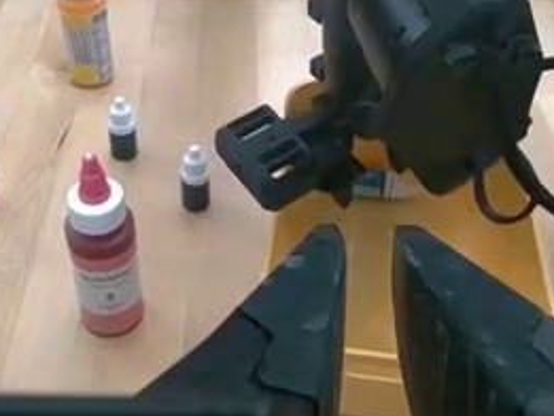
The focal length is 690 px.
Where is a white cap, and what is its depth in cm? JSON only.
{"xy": [122, 113], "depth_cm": 47.9}
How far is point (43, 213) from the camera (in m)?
0.449
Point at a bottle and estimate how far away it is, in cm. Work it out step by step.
Location: (98, 219)
Endpoints: (70, 250), (135, 238)
Size in pixels = √((135 − 70)² + (250 − 238)²) = 66 px
Actual size ≈ 3.1 cm
Depth = focal length × actual size / size in pixels = 690 × 3.1 / 66 = 32.4 cm
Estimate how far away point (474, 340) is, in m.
0.069
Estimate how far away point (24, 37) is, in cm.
60.3
